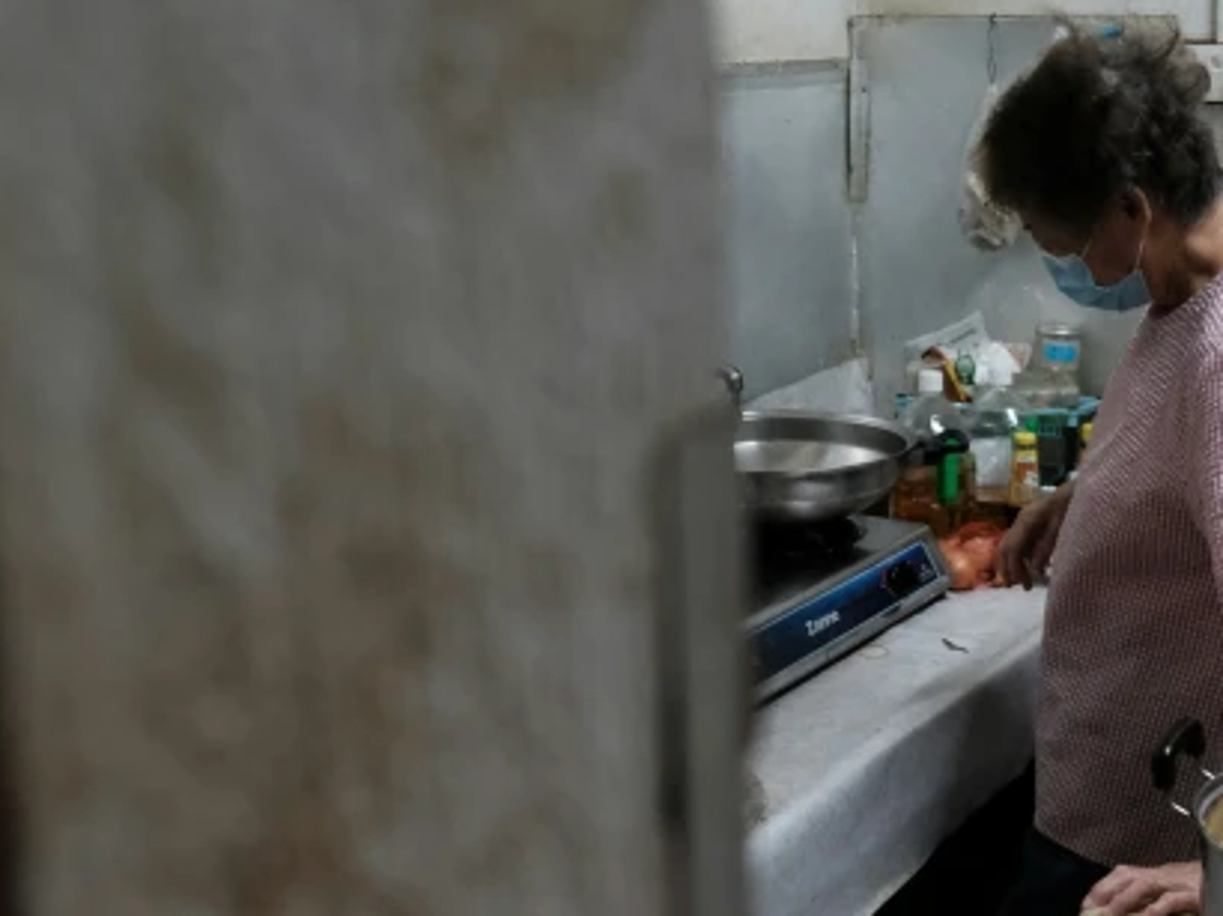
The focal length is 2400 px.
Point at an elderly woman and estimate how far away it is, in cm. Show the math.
Position in the image: (1176, 481)
Endpoints: (1176, 43), (1176, 911)
Span in pixels = 911 - 43 = 868 px
True span ~ 82.4 cm
Distance = focal length * true span / span in pixels = 2400 * 82.4 / 868 = 227.8 cm
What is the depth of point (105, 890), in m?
0.76
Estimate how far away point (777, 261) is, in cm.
334.0
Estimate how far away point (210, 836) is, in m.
0.77
